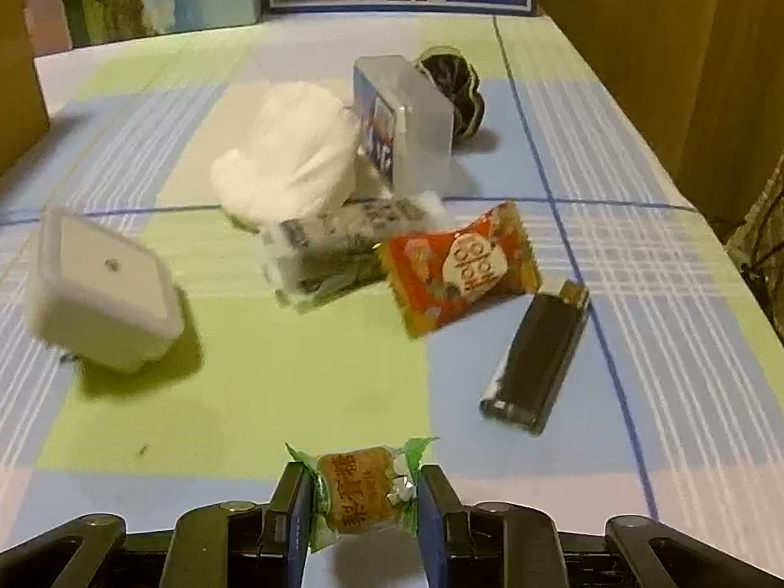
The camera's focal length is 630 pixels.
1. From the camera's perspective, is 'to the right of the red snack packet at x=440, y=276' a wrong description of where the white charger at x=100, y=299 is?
yes
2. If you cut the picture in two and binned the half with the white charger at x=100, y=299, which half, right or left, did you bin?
left
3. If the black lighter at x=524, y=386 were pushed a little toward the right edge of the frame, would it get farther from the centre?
yes
